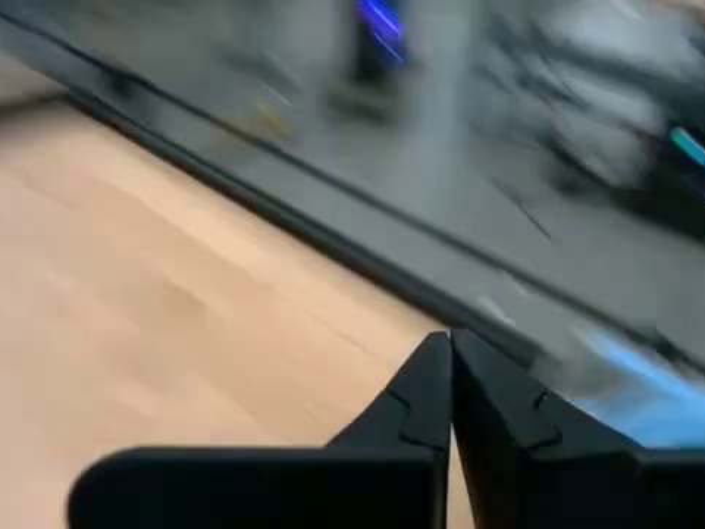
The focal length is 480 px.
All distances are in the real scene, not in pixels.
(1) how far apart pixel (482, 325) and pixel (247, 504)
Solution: 35.3 centimetres
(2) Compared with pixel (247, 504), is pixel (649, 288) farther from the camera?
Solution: Yep
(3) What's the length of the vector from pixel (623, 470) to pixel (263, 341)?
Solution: 34.4 centimetres
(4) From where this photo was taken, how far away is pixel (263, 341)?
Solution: 36.5 centimetres
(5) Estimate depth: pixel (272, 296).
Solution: 40.0 centimetres
